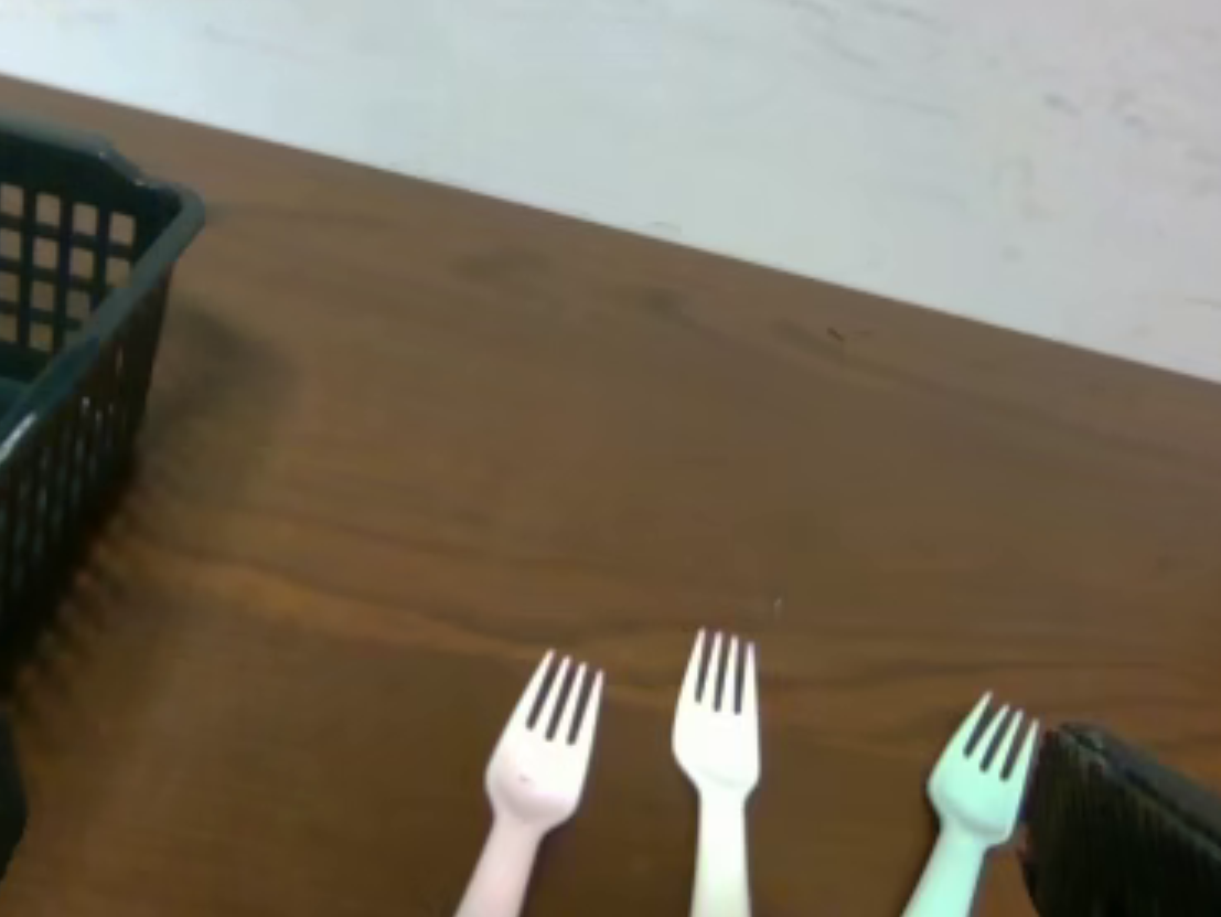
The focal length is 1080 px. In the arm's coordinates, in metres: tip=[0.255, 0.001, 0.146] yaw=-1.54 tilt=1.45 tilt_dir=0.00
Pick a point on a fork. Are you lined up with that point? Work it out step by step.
Fork: pixel (541, 753)
Spot straight below the gripper: below the image
Offset right in the image ≈ 0.036 m
Offset up in the image ≈ 0.138 m
Image right, in the arm's axes = (cos(yaw), sin(yaw)) = (cos(-1.54), sin(-1.54)) = (0.031, -1.000)
Image up, in the arm's axes = (-sin(yaw), cos(yaw)) = (1.000, 0.031)
Move = offset right * image right + offset up * image up = 0.036 * (0.031, -1.000) + 0.138 * (1.000, 0.031) = (0.139, -0.032) m
Target = tip + move = (0.255, 0.001) + (0.139, -0.032) = (0.394, -0.031) m
Distance to move = sqrt(0.139^2 + (-0.032)^2) = 0.143 m
Lined up (within 0.02 m)? 0.143 >= 0.02, so no
